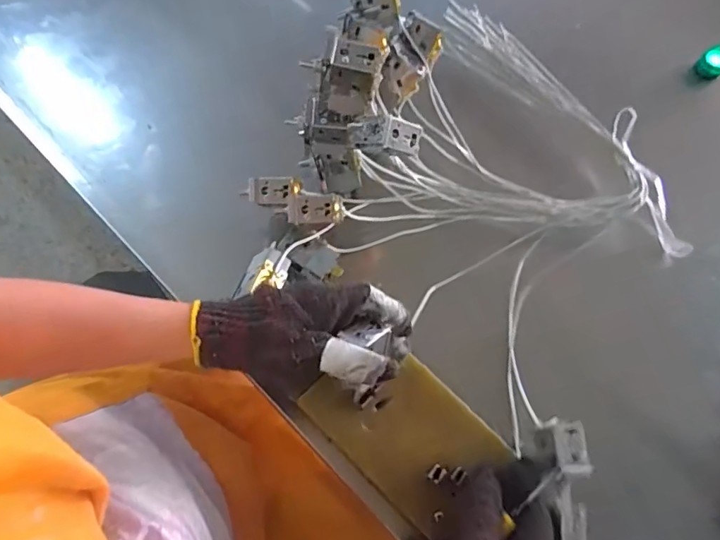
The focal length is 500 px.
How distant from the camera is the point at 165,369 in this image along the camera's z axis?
20.95 inches

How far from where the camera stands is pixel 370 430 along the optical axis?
417mm

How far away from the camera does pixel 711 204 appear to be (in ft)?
2.33

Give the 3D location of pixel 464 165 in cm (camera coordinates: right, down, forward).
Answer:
(10.3, -10.4, 50.9)

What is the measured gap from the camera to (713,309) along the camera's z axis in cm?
50.1

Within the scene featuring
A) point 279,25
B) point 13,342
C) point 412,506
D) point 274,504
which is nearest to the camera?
point 13,342

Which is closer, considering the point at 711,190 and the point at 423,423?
the point at 423,423

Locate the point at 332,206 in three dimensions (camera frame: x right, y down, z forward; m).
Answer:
(-0.022, -0.052, 0.413)

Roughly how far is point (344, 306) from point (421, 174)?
188 millimetres

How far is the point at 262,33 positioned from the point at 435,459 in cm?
105.9

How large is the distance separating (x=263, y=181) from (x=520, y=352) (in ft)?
1.17

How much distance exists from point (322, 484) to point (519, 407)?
0.809ft

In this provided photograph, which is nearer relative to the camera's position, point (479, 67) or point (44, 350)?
point (44, 350)

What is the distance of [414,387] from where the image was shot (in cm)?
43.1

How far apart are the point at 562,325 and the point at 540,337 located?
0.03 m

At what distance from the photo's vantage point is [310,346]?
338 millimetres

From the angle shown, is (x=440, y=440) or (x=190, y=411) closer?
(x=440, y=440)

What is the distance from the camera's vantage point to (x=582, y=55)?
161.8cm

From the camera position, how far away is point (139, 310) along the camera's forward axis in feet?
1.14

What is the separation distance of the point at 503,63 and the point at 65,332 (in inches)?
19.91

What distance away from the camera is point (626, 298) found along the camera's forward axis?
0.55 m

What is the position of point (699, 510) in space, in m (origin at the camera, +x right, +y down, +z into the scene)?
(0.299, 0.212, 0.444)

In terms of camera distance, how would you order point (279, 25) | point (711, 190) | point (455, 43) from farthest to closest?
1. point (279, 25)
2. point (711, 190)
3. point (455, 43)
